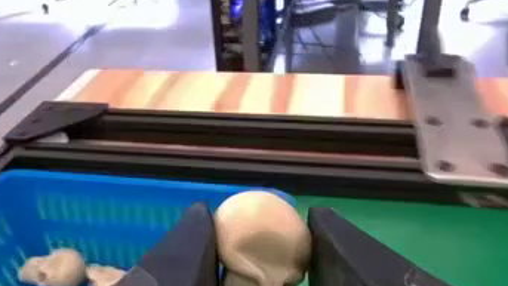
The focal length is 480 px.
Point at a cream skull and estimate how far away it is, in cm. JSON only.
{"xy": [262, 231], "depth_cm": 9.3}
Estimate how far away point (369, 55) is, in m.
2.30
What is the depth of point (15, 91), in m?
2.40
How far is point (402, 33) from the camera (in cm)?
249.1
